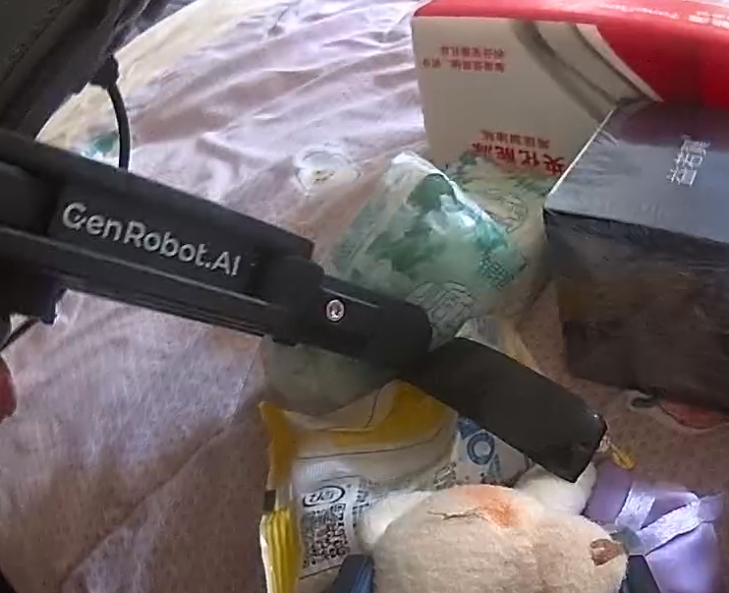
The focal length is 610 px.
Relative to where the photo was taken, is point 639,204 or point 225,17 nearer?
point 639,204

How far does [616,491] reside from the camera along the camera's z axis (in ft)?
0.41

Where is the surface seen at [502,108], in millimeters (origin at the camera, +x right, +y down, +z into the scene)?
(52, -77, 233)

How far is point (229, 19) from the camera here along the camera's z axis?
536mm

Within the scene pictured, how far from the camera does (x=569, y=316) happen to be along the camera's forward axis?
0.18 meters

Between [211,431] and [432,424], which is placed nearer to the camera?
[432,424]

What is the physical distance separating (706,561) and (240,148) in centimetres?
30.6

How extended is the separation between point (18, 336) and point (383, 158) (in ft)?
0.71

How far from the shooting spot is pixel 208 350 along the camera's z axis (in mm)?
242

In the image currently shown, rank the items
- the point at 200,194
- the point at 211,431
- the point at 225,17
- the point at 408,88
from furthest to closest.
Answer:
1. the point at 225,17
2. the point at 408,88
3. the point at 200,194
4. the point at 211,431

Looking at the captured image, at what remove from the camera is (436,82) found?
245 mm

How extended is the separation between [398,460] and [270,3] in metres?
0.52

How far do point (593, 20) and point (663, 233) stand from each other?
0.10m

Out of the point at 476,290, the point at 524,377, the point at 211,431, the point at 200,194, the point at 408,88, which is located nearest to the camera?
the point at 524,377

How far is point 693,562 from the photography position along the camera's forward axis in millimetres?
109

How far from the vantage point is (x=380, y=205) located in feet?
0.55

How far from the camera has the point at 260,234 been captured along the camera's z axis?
11.4 centimetres

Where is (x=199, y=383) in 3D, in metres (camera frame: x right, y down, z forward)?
(-0.065, 0.031, 0.231)

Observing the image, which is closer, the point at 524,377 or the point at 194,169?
the point at 524,377

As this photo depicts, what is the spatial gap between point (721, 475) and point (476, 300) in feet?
0.30

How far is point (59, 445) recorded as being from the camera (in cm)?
23.5

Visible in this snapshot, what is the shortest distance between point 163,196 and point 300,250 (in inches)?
1.25

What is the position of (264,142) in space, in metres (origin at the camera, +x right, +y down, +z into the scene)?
(-0.059, -0.088, 0.338)
